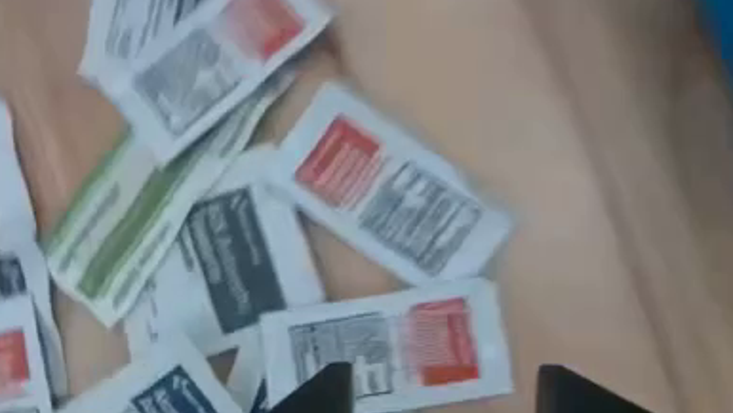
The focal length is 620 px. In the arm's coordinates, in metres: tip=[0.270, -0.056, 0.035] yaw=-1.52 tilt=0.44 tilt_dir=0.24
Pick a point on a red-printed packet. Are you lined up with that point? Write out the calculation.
Red-printed packet: at (417, 337)
Where the gripper would land: (444, 367)
Error right in the picture ≈ -0.007 m
Error up in the picture ≈ 0.007 m
Picture right, in the arm's axes = (cos(yaw), sin(yaw)) = (cos(-1.52), sin(-1.52)) = (0.051, -0.999)
Picture up, in the arm's axes = (-sin(yaw), cos(yaw)) = (0.999, 0.051)
Move = error right · picture right + error up · picture up = -0.007 · (0.051, -0.999) + 0.007 · (0.999, 0.051) = (0.007, 0.007) m
Target = tip + move = (0.270, -0.056) + (0.007, 0.007) = (0.277, -0.049) m
Length of the move = √(0.007² + 0.007²) = 0.010 m
Lined up (within 0.02 m)? 0.010 < 0.02, so yes
